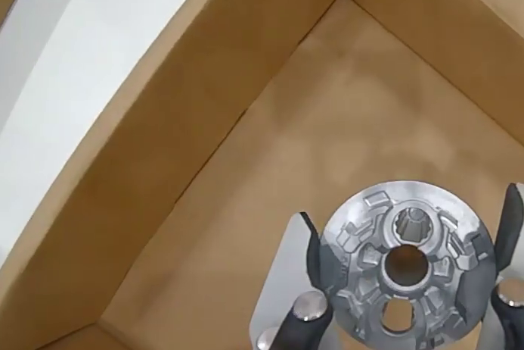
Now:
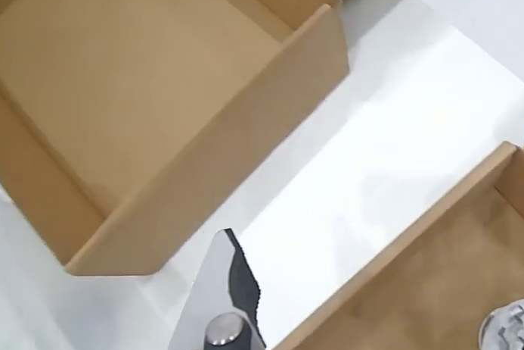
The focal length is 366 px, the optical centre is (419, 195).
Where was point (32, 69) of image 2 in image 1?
out of view
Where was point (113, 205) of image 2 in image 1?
out of view
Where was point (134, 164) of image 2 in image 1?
out of view
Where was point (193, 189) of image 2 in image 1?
out of view
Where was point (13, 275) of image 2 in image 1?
out of view
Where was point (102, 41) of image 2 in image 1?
out of view
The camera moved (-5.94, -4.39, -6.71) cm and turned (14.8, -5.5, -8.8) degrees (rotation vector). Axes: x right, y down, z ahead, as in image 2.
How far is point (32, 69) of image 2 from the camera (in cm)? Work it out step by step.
In image 1: out of view, so can't triangulate
Depth by eye ≈ 28.9 cm
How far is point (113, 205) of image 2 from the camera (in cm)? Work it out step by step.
In image 1: out of view, so can't triangulate
Depth by eye ≈ 26.4 cm
